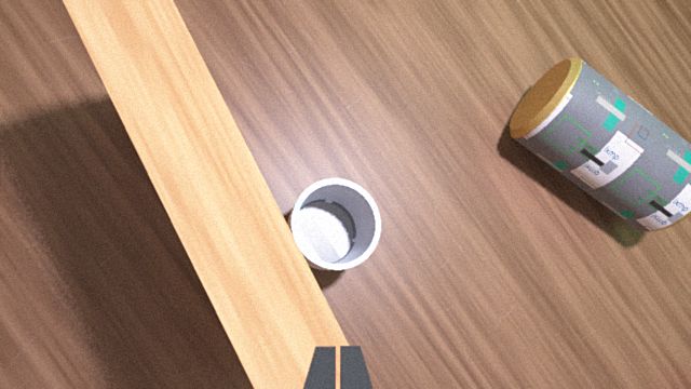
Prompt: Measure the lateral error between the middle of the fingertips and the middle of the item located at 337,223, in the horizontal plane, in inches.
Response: about 3 inches

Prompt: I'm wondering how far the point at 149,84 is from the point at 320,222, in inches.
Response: about 7 inches

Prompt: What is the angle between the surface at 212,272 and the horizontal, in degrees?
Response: about 0°

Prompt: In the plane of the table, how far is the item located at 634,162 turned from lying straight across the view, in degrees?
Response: about 33°

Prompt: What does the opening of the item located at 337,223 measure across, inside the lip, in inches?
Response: about 2 inches

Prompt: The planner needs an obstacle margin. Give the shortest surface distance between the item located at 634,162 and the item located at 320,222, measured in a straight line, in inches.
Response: about 5 inches

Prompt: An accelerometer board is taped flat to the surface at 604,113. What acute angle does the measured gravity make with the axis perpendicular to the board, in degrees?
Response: about 13°

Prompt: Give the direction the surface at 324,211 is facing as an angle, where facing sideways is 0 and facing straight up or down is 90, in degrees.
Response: about 90°

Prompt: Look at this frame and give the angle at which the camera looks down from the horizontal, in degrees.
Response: about 72°

